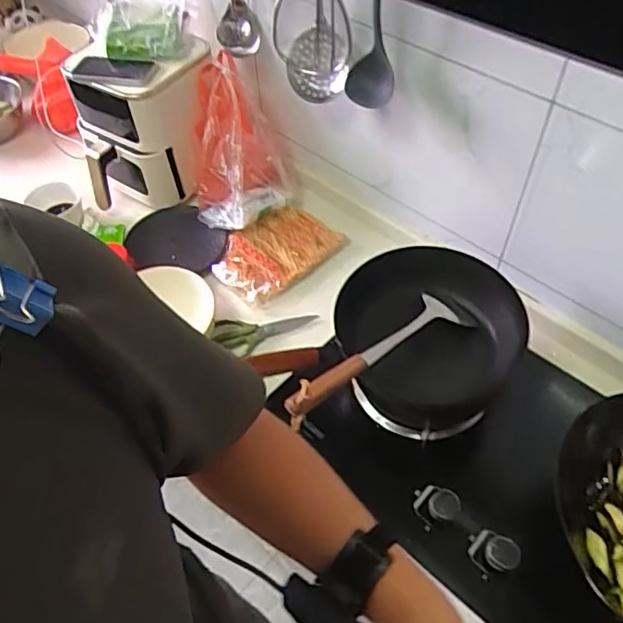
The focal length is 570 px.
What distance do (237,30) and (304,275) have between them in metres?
0.48

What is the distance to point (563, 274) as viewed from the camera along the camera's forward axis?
94.5 cm

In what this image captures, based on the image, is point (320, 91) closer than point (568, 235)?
No

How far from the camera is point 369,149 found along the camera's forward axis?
1.14 m

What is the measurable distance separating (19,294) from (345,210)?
106.3 cm

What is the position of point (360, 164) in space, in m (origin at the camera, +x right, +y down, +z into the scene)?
(0.103, -0.306, 1.179)

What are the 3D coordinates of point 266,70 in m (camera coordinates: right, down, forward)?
(-0.096, -0.515, 1.213)

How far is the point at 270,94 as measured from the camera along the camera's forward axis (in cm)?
126.3

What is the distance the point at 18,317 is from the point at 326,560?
341mm

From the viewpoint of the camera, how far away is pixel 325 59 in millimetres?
987

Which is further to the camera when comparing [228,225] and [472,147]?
[228,225]

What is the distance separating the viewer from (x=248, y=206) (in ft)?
4.17

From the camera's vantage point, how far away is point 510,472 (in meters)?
1.06

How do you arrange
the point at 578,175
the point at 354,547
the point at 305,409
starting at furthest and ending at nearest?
the point at 578,175, the point at 305,409, the point at 354,547

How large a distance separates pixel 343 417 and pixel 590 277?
51.3 cm

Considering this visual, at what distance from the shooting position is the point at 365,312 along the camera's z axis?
3.268ft

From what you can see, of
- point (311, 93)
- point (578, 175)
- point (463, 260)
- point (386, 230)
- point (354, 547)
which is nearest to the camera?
point (354, 547)

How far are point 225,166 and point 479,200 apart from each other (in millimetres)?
526

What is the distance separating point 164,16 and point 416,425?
927 millimetres

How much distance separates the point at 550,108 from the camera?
0.78 metres

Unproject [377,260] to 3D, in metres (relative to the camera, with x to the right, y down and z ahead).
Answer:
(0.112, -0.086, 0.962)

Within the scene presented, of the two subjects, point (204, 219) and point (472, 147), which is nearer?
point (472, 147)

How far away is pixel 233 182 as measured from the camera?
3.886 feet
